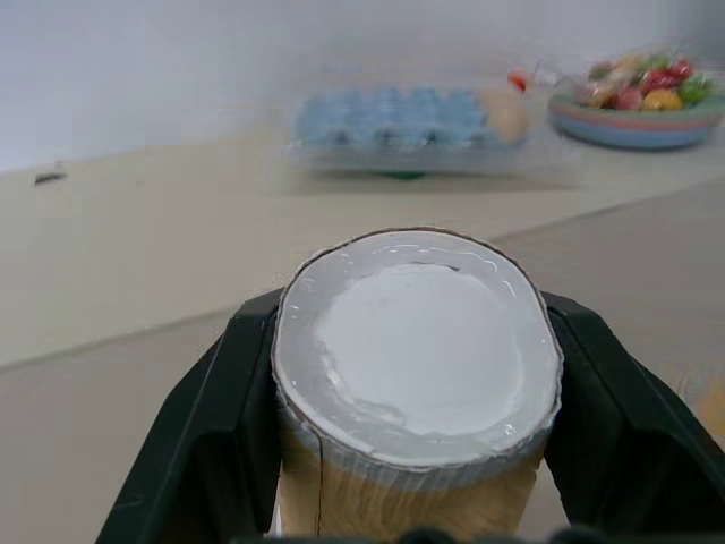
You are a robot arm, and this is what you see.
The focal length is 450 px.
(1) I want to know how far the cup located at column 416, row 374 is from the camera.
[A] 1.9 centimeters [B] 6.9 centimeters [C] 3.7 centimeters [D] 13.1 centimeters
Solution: B
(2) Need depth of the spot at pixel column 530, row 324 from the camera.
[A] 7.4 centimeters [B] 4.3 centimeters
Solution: A
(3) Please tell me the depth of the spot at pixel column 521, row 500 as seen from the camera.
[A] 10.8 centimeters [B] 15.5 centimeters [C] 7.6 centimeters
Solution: C
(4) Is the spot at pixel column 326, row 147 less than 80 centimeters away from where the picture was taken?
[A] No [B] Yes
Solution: B
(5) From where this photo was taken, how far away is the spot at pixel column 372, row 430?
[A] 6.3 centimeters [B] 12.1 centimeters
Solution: A
